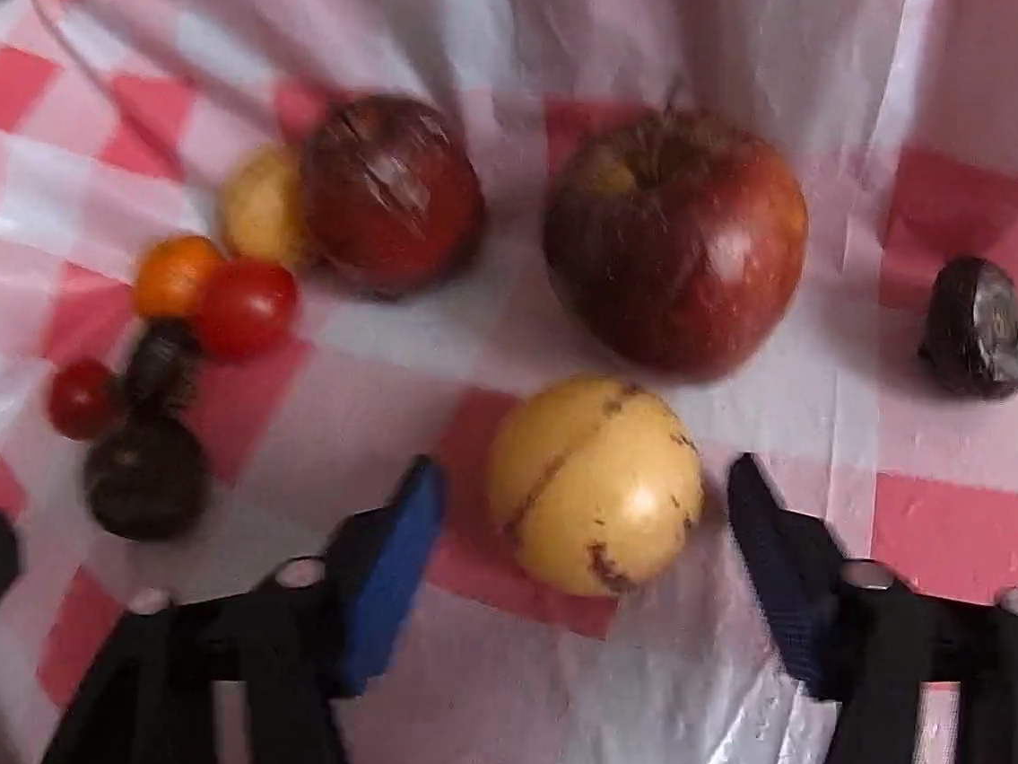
> After mirroring the image horizontally, which of the two has the smaller x coordinate, the red apple or the dark passion fruit seen at 977,328?
a) the red apple
b) the dark passion fruit
b) the dark passion fruit
> If the dark passion fruit seen at 977,328 were knocked straight sideways toward the farther of the photo's left and right edges, which edge would it head for, left or right?
a) right
b) left
b) left
> If this photo were cut into a left photo and a right photo, which one, left or right, would the red apple mostly fit into?
a) left
b) right
b) right
> If you convert top-origin pixel y to y-up coordinates using y' = height - y, which has the smaller y', the red apple or the yellow striped fruit seen at 596,485?
a) the red apple
b) the yellow striped fruit
b) the yellow striped fruit
